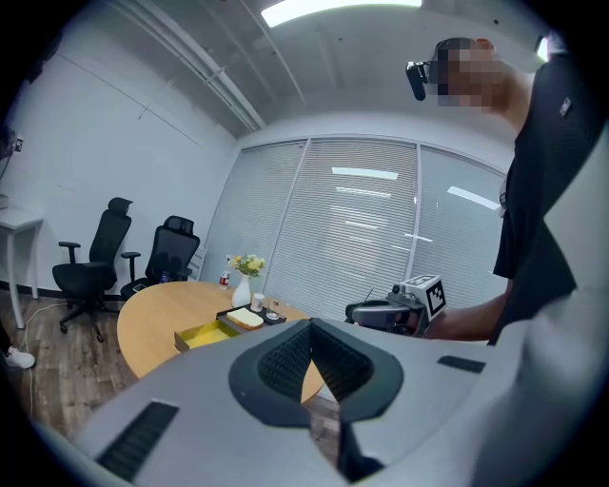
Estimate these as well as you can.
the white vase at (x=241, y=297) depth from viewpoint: 28.8 in
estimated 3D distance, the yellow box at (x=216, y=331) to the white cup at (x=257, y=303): 8.6 in
